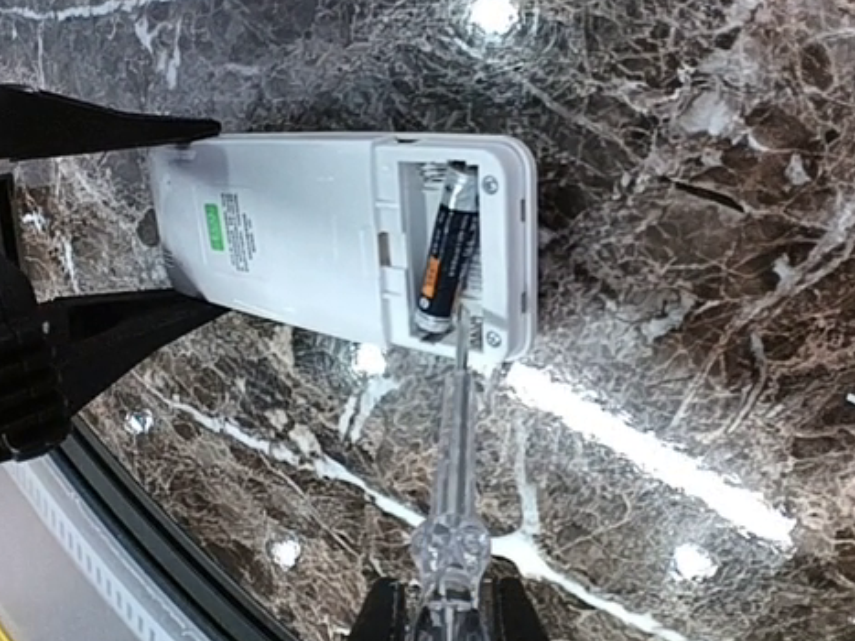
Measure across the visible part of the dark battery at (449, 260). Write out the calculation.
Physical size ≈ 4.2 cm
Endpoints: (432, 335), (470, 169)
Size in the image = √((470 − 432)² + (335 − 169)²) = 170 px
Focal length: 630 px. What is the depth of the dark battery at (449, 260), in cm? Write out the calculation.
Distance = focal length × physical size / size in the image = 630 × 4.2 / 170 = 15.6 cm
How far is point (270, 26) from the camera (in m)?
0.193
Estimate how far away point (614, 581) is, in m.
0.163
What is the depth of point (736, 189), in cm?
13.4
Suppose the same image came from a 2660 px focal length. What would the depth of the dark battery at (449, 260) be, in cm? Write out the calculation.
Distance = focal length × physical size / size in the image = 2660 × 4.2 / 170 = 65.7 cm
